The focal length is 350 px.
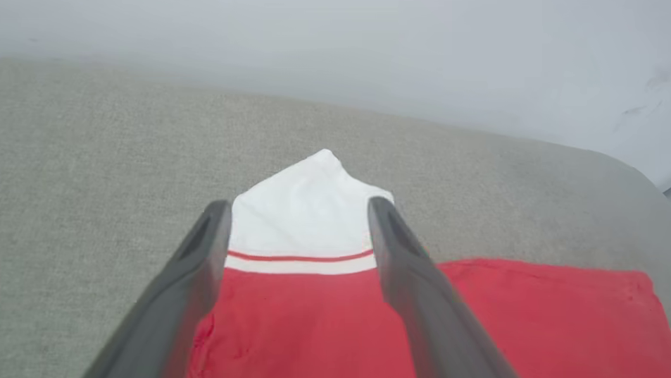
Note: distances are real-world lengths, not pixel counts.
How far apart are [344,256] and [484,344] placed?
0.688 ft

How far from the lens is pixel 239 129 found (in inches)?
13.48

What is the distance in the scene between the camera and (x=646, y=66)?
0.667m

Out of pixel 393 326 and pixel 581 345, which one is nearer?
pixel 393 326

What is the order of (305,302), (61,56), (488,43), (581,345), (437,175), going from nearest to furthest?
(305,302)
(581,345)
(437,175)
(61,56)
(488,43)

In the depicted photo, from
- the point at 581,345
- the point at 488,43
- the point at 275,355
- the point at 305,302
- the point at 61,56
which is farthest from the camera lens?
the point at 488,43

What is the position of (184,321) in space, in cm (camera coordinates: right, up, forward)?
(-3.2, -2.8, 7.2)

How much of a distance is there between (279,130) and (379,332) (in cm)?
21.8

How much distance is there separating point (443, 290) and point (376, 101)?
0.575 metres

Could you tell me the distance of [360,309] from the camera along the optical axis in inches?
9.79

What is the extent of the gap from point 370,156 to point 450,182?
92 millimetres

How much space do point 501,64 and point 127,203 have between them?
2.005 ft

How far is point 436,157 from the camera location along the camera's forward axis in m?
0.412

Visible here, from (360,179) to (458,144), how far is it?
180 millimetres

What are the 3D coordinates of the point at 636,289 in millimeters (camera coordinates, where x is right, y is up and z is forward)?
(316, -106, 370)

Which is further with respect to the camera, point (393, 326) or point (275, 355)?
point (393, 326)

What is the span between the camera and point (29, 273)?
0.195m

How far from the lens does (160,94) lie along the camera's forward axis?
349 mm

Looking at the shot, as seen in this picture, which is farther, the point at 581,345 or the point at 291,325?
the point at 581,345

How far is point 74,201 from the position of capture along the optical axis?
0.234 meters

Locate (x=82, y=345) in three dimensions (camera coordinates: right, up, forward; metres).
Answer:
(-0.141, -0.087, 0.181)

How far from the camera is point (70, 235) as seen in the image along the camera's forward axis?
0.712ft

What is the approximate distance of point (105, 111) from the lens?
0.996ft
